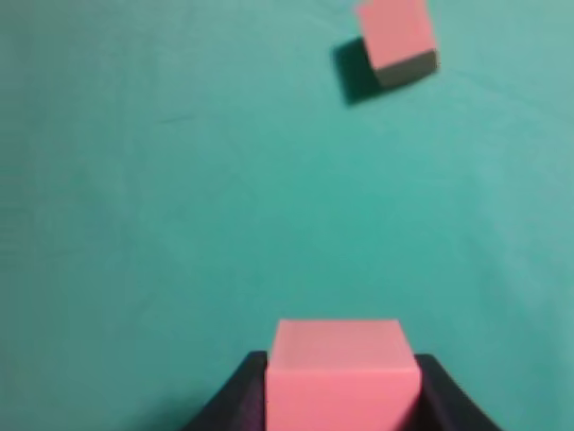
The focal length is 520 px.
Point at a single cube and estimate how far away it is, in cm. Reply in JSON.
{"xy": [395, 39], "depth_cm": 23.5}
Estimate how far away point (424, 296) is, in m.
0.26
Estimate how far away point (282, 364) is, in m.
0.10
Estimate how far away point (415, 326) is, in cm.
25.9
